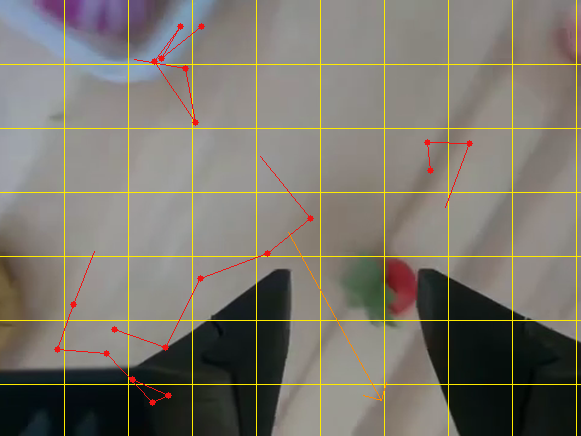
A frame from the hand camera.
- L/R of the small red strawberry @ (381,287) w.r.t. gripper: right
